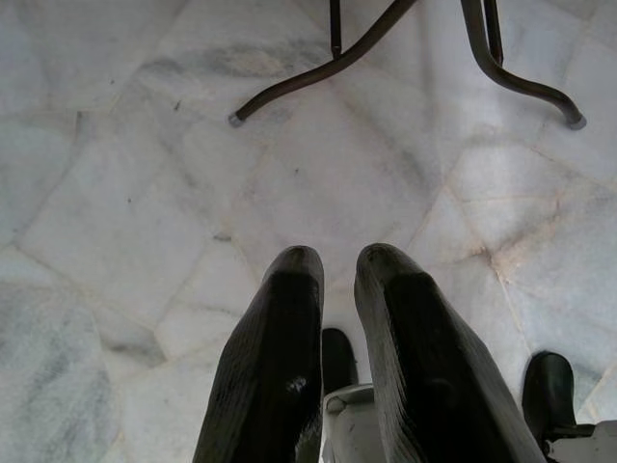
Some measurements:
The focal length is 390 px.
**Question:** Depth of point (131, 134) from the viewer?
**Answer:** 772 millimeters

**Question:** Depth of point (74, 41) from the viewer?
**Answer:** 854 millimeters

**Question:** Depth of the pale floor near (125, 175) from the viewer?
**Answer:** 749 millimeters

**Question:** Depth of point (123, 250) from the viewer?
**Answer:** 717 millimeters

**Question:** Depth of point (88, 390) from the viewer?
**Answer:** 674 millimeters

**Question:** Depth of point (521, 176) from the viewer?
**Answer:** 713 millimeters

